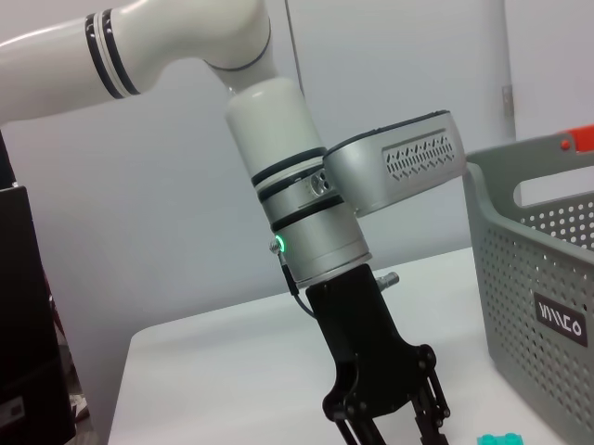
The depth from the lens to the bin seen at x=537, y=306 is 15.7 inches.
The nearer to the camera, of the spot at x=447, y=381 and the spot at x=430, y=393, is the spot at x=430, y=393.
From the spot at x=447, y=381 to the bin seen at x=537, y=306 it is 5.8 inches.
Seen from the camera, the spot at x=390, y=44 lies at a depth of 30.9 inches.
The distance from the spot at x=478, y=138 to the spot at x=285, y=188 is 20.9 inches.
